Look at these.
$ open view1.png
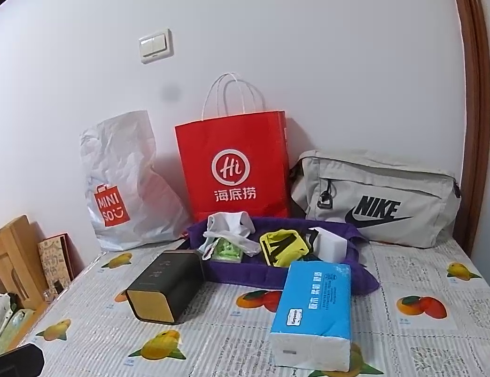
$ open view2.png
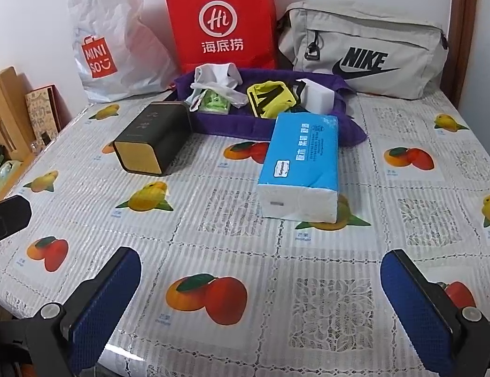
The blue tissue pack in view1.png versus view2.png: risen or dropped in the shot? Dropped.
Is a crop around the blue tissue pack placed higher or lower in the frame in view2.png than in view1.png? Higher.
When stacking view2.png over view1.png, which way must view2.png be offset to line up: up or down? Down.
